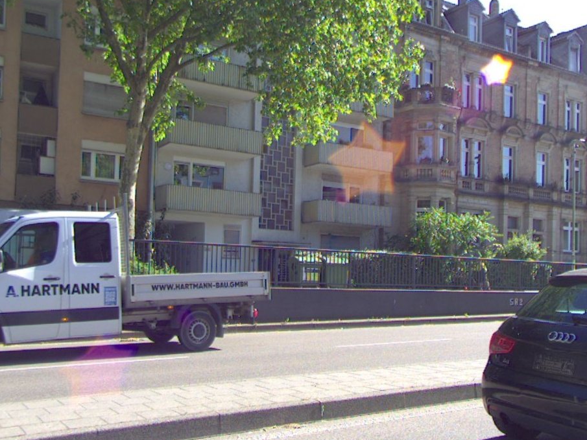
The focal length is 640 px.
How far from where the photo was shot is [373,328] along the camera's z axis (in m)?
14.4

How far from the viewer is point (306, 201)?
31962 millimetres

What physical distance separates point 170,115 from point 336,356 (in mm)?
19724

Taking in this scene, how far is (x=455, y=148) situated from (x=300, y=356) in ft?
103

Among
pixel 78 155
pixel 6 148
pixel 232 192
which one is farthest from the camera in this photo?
pixel 232 192

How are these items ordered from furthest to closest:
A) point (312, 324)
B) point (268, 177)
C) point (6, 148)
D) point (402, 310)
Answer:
point (268, 177) > point (6, 148) > point (402, 310) > point (312, 324)

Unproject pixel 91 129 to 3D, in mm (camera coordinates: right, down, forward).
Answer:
(-8573, -3669, 26842)

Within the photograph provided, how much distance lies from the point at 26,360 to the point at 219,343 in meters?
3.34

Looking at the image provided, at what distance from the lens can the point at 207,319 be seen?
37.2ft

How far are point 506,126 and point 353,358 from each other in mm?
35364

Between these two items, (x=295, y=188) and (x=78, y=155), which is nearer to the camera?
(x=78, y=155)

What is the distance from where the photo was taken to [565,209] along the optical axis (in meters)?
44.5

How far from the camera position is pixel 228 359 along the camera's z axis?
358 inches

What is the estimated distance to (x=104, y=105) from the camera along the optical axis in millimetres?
27403

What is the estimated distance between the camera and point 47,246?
9.62 m

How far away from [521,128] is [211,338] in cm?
3534

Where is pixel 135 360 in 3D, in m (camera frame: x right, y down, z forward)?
(-2.31, 1.96, 9.09)

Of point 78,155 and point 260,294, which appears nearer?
point 260,294

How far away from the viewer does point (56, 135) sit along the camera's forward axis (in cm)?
2603

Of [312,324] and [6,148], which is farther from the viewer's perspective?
[6,148]

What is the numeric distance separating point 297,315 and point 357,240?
18827 mm

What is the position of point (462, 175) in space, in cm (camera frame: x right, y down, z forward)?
(1016, -251, 3925)

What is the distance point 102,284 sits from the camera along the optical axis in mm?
10215
